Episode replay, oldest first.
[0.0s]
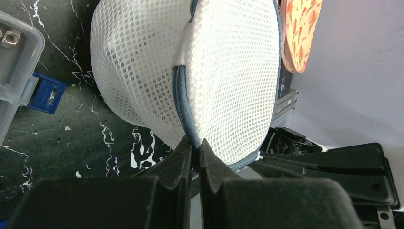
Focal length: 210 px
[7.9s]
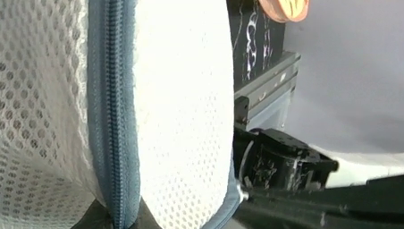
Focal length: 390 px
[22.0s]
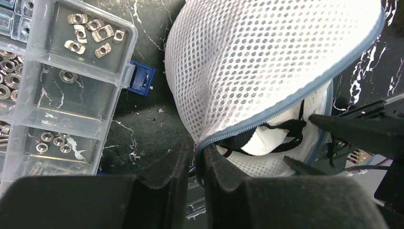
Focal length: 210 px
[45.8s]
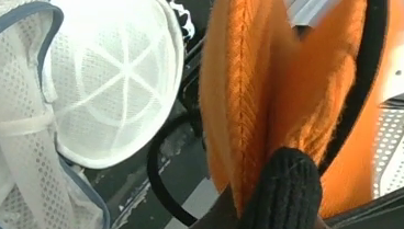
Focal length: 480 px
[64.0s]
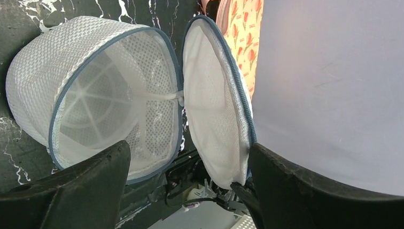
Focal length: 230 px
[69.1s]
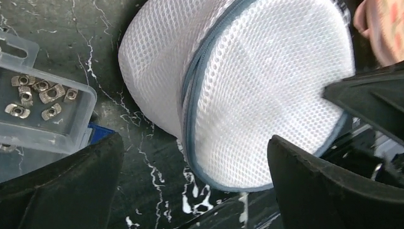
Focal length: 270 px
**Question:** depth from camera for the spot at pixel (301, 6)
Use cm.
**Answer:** 17.7 cm

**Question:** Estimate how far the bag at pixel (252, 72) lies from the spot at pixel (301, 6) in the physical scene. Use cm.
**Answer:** 5.5 cm

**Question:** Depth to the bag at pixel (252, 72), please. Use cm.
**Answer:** 18.4 cm

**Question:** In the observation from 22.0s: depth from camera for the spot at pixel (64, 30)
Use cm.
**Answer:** 17.4 cm

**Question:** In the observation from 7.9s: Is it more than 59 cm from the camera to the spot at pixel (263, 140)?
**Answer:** no

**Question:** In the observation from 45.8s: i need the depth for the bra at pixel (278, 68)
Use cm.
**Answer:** 11.3 cm

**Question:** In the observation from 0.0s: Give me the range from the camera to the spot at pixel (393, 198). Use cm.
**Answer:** 17.6 cm

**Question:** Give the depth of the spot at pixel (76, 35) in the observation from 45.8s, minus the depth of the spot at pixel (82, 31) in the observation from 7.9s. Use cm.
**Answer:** 26.5 cm

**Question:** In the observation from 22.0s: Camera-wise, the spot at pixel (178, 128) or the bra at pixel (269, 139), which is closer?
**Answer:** the bra at pixel (269, 139)

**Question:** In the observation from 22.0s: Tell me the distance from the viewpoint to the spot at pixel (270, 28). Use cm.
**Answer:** 11.3 cm

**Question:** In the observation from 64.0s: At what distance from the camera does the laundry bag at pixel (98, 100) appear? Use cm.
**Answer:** 30.7 cm

